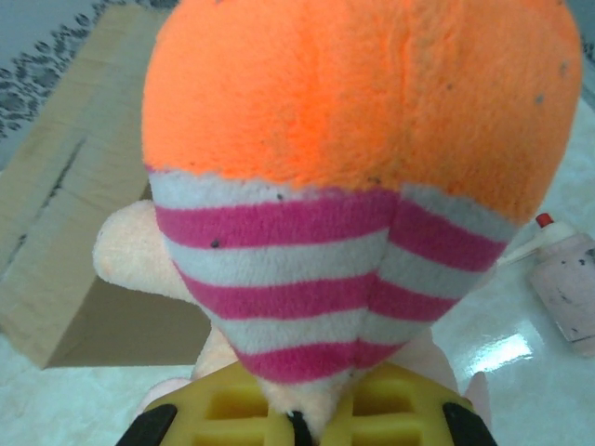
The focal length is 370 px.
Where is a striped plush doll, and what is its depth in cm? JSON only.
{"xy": [363, 121], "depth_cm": 5.0}
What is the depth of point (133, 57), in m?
0.25
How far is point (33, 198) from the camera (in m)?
0.23
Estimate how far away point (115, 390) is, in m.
0.36
